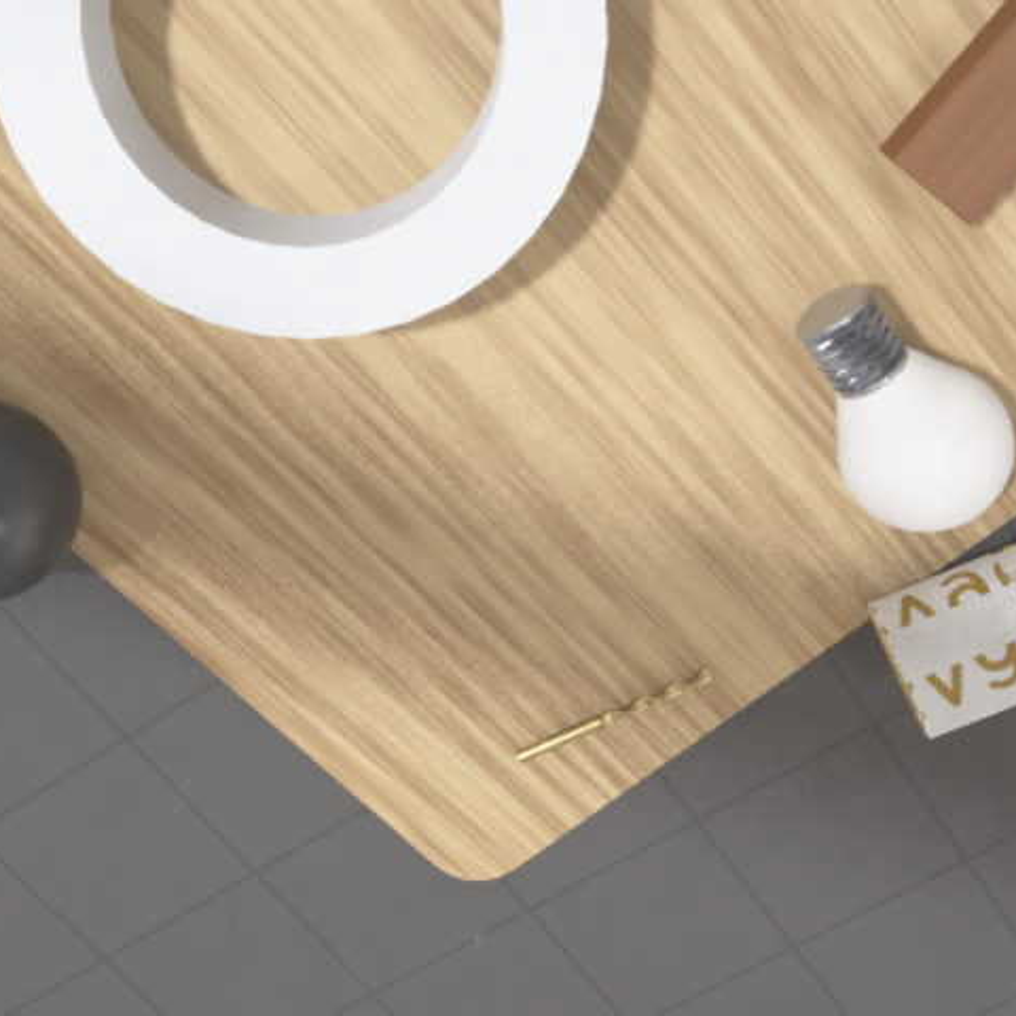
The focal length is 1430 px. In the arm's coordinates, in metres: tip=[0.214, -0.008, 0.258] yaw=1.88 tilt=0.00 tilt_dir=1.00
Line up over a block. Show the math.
Block: at (1012, 94)
Going straight down, the gripper lands at: (504, 261)
Offset right in the image ≈ 0.096 m
Offset up in the image ≈ 0.037 m
Image right, in the arm's axes = (cos(yaw), sin(yaw)) = (cos(1.88), sin(1.88)) = (-0.304, 0.953)
Image up, in the arm's axes = (-sin(yaw), cos(yaw)) = (-0.953, -0.304)
Move = offset right × image right + offset up × image up = 0.096 × (-0.304, 0.953) + 0.037 × (-0.953, -0.304) = (-0.064, 0.080) m
Target = tip + move = (0.214, -0.008) + (-0.064, 0.080) = (0.150, 0.072) m
Distance to move = √((-0.064)² + 0.080²) = 0.102 m
Lined up to begin with (within 0.02 m)? 0.102 ≥ 0.02, so no
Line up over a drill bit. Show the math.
Drill bit: at (608, 718)
Going straight down, the gripper lands at: (504, 261)
Offset right in the image ≈ 0.027 m
Offset up in the image ≈ -0.113 m
Image right, in the arm's axes = (cos(yaw), sin(yaw)) = (cos(1.88), sin(1.88)) = (-0.304, 0.953)
Image up, in the arm's axes = (-sin(yaw), cos(yaw)) = (-0.953, -0.304)
Move = offset right × image right + offset up × image up = 0.027 × (-0.304, 0.953) + (-0.113) × (-0.953, -0.304) = (0.099, 0.060) m
Target = tip + move = (0.214, -0.008) + (0.099, 0.060) = (0.313, 0.052) m
Distance to move = √(0.099² + 0.060²) = 0.116 m
Lined up to begin with (within 0.02 m)? 0.116 ≥ 0.02, so no
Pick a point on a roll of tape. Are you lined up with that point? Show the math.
Roll of tape: at (269, 250)
Going straight down, the gripper lands at: (504, 261)
Offset right in the image ≈ -0.046 m
Offset up in the image ≈ 0.008 m
Image right, in the arm's axes = (cos(yaw), sin(yaw)) = (cos(1.88), sin(1.88)) = (-0.304, 0.953)
Image up, in the arm's axes = (-sin(yaw), cos(yaw)) = (-0.953, -0.304)
Move = offset right × image right + offset up × image up = -0.046 × (-0.304, 0.953) + 0.008 × (-0.953, -0.304) = (0.006, -0.046) m
Target = tip + move = (0.214, -0.008) + (0.006, -0.046) = (0.220, -0.054) m
Distance to move = √(0.006² + (-0.046)²) = 0.046 m
Lined up (within 0.02 m)? 0.046 ≥ 0.02, so no
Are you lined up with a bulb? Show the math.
Bulb: at (906, 420)
Going straight down, the gripper lands at: (504, 261)
Offset right in the image ≈ 0.079 m
Offset up in the image ≈ -0.023 m
Image right, in the arm's axes = (cos(yaw), sin(yaw)) = (cos(1.88), sin(1.88)) = (-0.304, 0.953)
Image up, in the arm's axes = (-sin(yaw), cos(yaw)) = (-0.953, -0.304)
Move = offset right × image right + offset up × image up = 0.079 × (-0.304, 0.953) + (-0.023) × (-0.953, -0.304) = (-0.002, 0.082) m
Target = tip + move = (0.214, -0.008) + (-0.002, 0.082) = (0.212, 0.074) m
Distance to move = √((-0.002)² + 0.082²) = 0.082 m
Lined up (within 0.02 m)? 0.082 ≥ 0.02, so no
